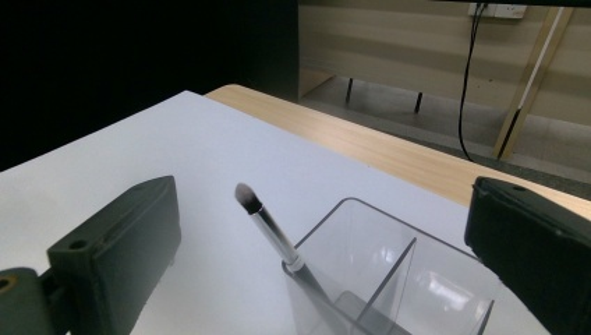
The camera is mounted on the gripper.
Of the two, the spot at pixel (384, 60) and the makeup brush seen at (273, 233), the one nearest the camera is the makeup brush seen at (273, 233).
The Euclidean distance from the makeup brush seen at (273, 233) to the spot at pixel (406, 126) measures 165.3 centimeters.
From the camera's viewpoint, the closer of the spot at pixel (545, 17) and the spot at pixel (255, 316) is the spot at pixel (255, 316).
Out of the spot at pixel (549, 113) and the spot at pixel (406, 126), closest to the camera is the spot at pixel (549, 113).
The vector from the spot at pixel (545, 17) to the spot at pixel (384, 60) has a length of 58.9 centimeters.
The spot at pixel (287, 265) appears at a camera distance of 14.4 centimeters.
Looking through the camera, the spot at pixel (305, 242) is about 15.5 centimeters away.
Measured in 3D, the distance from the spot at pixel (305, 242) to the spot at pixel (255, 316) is 10.8 centimeters.
